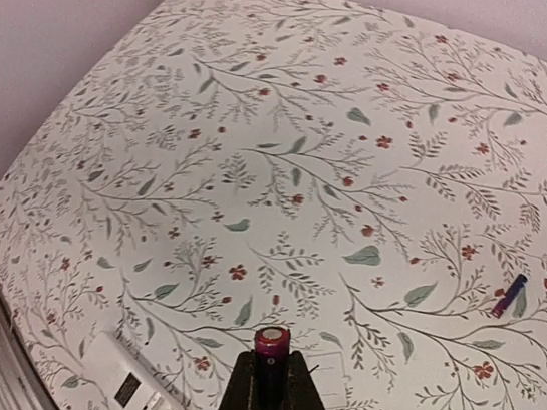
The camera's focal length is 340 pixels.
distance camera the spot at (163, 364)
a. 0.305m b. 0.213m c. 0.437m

a. 0.305m

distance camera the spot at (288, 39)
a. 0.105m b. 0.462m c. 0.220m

b. 0.462m

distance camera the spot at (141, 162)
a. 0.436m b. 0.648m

a. 0.436m

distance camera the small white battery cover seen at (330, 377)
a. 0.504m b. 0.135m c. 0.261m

c. 0.261m

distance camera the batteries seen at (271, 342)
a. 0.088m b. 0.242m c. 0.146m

a. 0.088m

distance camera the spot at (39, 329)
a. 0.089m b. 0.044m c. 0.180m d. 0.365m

d. 0.365m

